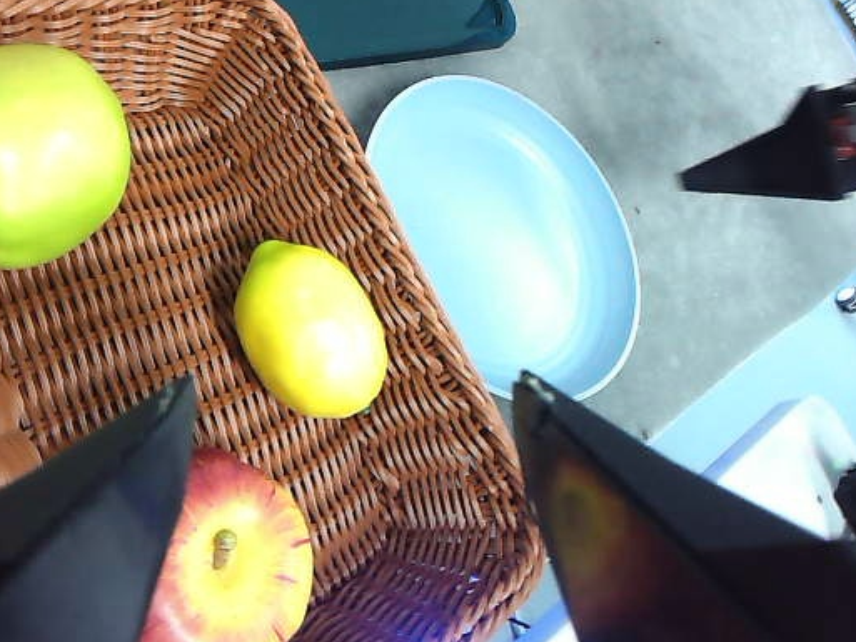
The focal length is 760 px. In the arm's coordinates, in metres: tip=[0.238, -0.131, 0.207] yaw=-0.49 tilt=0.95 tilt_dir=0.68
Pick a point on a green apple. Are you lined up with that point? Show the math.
Green apple: at (15, 155)
Where the gripper would land if lowered straight down: (105, 538)
Gap right in the picture ≈ -0.062 m
Gap up in the picture ≈ 0.103 m
Picture right, in the arm's axes = (cos(yaw), sin(yaw)) = (cos(-0.49), sin(-0.49)) = (0.882, -0.471)
Picture up, in the arm's axes = (-sin(yaw), cos(yaw)) = (0.471, 0.882)
Move = gap right × picture right + gap up × picture up = -0.062 × (0.882, -0.471) + 0.103 × (0.471, 0.882) = (-0.006, 0.120) m
Goal = tip + move = (0.238, -0.131) + (-0.006, 0.120) = (0.232, -0.011) m
Distance to move = √((-0.006)² + 0.120²) = 0.120 m
Lined up (within 0.02 m)? 0.120 ≥ 0.02, so no
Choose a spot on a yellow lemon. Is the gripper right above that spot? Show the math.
Yellow lemon: at (311, 327)
Where the gripper would land if lowered straight down: (105, 538)
Gap right in the picture ≈ 0.054 m
Gap up in the picture ≈ 0.072 m
Picture right, in the arm's axes = (cos(yaw), sin(yaw)) = (cos(-0.49), sin(-0.49)) = (0.882, -0.471)
Picture up, in the arm's axes = (-sin(yaw), cos(yaw)) = (0.471, 0.882)
Move = gap right × picture right + gap up × picture up = 0.054 × (0.882, -0.471) + 0.072 × (0.471, 0.882) = (0.082, 0.038) m
Goal = tip + move = (0.238, -0.131) + (0.082, 0.038) = (0.320, -0.093) m
Distance to move = √(0.082² + 0.038²) = 0.090 m
Lined up (within 0.02 m)? 0.090 ≥ 0.02, so no
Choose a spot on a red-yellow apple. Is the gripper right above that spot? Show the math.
Red-yellow apple: at (229, 569)
Where the gripper would land if lowered straight down: (105, 538)
Gap right in the picture ≈ 0.023 m
Gap up in the picture ≈ -0.017 m
Picture right, in the arm's axes = (cos(yaw), sin(yaw)) = (cos(-0.49), sin(-0.49)) = (0.882, -0.471)
Picture up, in the arm's axes = (-sin(yaw), cos(yaw)) = (0.471, 0.882)
Move = gap right × picture right + gap up × picture up = 0.023 × (0.882, -0.471) + (-0.017) × (0.471, 0.882) = (0.012, -0.026) m
Goal = tip + move = (0.238, -0.131) + (0.012, -0.026) = (0.250, -0.157) m
Distance to move = √(0.012² + (-0.026)²) = 0.029 m
Lined up (within 0.02 m)? 0.029 ≥ 0.02, so no
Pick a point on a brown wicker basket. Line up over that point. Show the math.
Brown wicker basket: at (226, 162)
Where the gripper would land if lowered straight down: (105, 538)
Gap right in the picture ≈ 0.029 m
Gap up in the picture ≈ 0.172 m
Picture right, in the arm's axes = (cos(yaw), sin(yaw)) = (cos(-0.49), sin(-0.49)) = (0.882, -0.471)
Picture up, in the arm's axes = (-sin(yaw), cos(yaw)) = (0.471, 0.882)
Move = gap right × picture right + gap up × picture up = 0.029 × (0.882, -0.471) + 0.172 × (0.471, 0.882) = (0.107, 0.138) m
Goal = tip + move = (0.238, -0.131) + (0.107, 0.138) = (0.345, 0.007) m
Distance to move = √(0.107² + 0.138²) = 0.175 m
Lined up already (within 0.02 m)? 0.175 ≥ 0.02, so no
